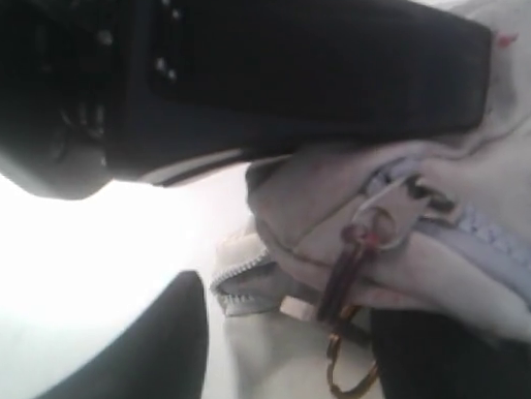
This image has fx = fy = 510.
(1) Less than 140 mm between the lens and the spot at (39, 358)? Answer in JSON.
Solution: {"result": false}
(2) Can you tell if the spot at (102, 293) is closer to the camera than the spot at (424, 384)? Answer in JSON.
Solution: {"result": false}
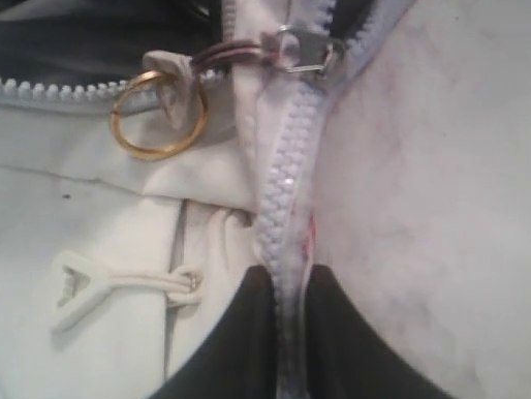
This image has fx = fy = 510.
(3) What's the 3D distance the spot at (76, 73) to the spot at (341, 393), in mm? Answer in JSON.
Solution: {"result_mm": 144}
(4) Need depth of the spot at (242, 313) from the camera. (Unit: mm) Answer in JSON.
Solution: {"result_mm": 95}
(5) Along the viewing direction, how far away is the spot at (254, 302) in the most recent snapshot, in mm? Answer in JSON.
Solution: {"result_mm": 98}
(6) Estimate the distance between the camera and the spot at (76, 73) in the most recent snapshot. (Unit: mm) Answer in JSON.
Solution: {"result_mm": 172}
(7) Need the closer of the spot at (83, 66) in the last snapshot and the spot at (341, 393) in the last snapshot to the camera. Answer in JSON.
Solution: {"result": "spot at (341, 393) in the last snapshot"}
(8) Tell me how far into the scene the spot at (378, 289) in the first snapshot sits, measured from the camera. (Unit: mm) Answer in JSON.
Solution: {"result_mm": 102}
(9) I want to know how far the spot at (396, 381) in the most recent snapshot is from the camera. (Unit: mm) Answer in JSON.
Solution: {"result_mm": 72}
